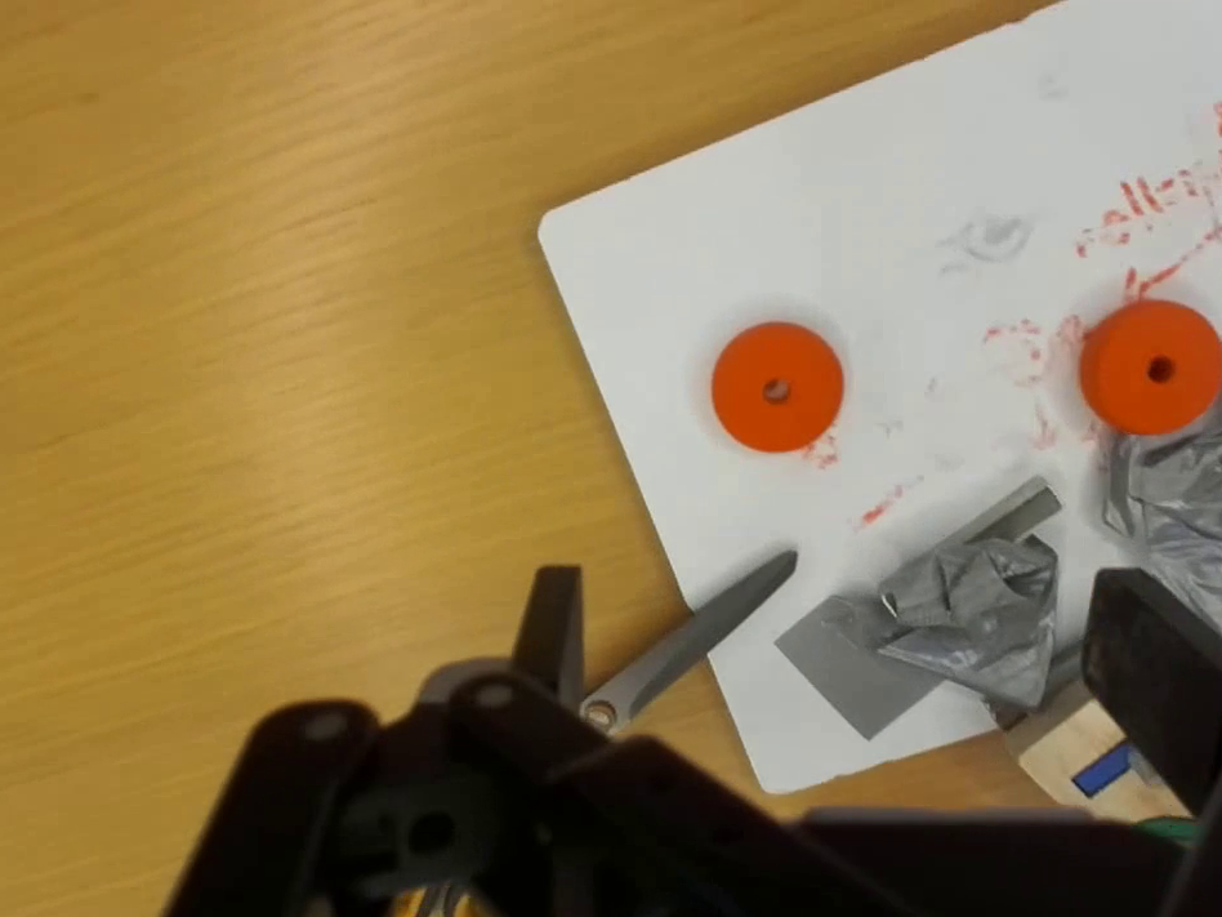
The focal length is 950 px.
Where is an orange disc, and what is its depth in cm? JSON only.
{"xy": [779, 378], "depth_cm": 27.3}
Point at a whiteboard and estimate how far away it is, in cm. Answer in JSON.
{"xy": [1208, 152], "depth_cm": 25.7}
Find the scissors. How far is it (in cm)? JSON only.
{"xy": [612, 704], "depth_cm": 30.8}
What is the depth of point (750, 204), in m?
0.27
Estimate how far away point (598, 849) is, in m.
0.09
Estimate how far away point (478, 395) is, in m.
0.29
